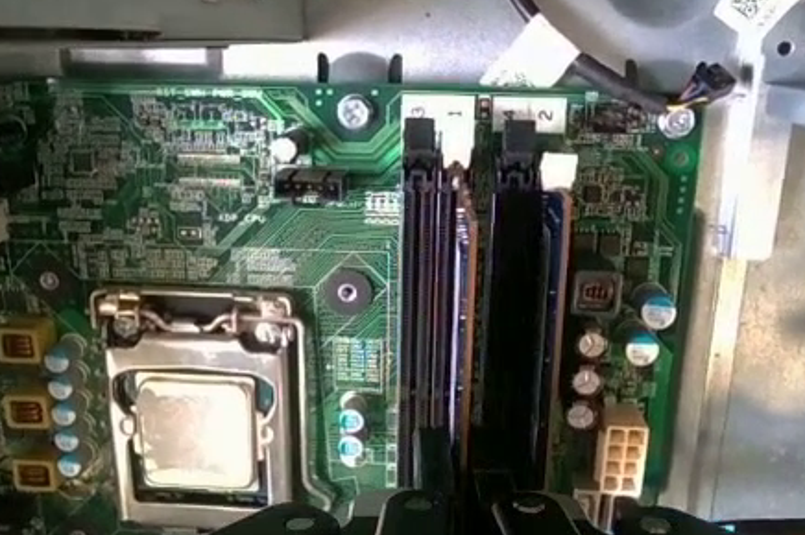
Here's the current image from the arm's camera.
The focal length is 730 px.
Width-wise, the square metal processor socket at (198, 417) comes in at three centimetres.
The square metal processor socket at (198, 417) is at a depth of eighteen centimetres.
